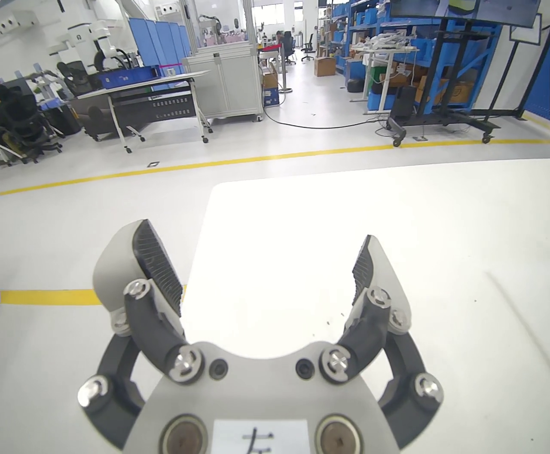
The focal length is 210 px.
Q1. From where this photo was taken, how far away is point (321,70)? Answer in a sentence.
A1. Point (321,70) is at a depth of 5.15 m.

Q2. Camera distance of point (410,212)? Answer in a sentence.
A2. Seen from the camera, point (410,212) lies at a depth of 0.39 m.

Q3. What distance separates point (96,93) from the camera? Answer in a sentence.
A3. Point (96,93) has a depth from the camera of 2.24 m.

